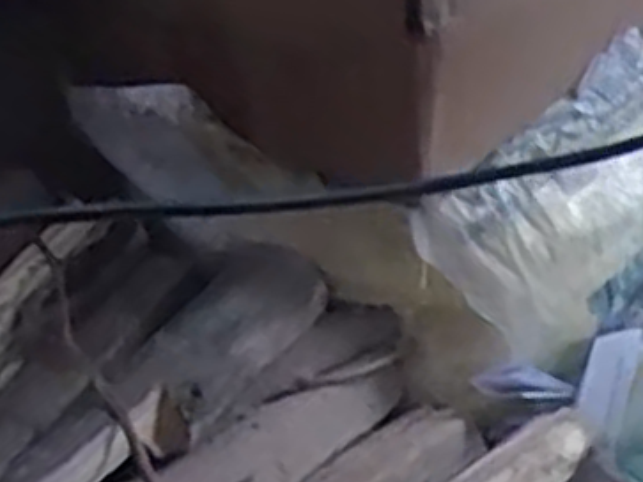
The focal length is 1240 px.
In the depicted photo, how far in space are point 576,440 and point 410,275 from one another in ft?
0.408

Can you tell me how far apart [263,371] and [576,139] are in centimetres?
21.9

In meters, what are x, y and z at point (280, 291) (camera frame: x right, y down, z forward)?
(-0.021, 0.026, 0.642)

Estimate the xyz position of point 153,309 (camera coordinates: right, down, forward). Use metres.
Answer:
(-0.085, 0.035, 0.640)

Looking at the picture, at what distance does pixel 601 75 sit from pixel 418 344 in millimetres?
190

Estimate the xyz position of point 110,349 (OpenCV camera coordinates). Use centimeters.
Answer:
(-10.2, 5.3, 61.1)

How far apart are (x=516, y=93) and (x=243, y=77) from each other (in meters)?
0.144

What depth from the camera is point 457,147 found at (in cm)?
62.5

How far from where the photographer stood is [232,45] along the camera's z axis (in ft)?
1.910

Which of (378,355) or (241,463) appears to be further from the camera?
(378,355)

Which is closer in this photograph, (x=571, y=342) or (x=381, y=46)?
(x=381, y=46)

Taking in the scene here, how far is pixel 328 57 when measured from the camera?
0.593 metres

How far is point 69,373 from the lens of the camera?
60.3 centimetres

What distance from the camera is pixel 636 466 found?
23.97 inches

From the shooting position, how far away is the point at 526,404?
0.674 m

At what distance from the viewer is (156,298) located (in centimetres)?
64.8

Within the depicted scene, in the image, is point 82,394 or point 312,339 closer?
point 82,394

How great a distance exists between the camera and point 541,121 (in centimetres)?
68.1

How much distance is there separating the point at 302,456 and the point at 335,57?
0.648ft

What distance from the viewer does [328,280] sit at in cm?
68.4

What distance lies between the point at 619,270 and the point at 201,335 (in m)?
0.249
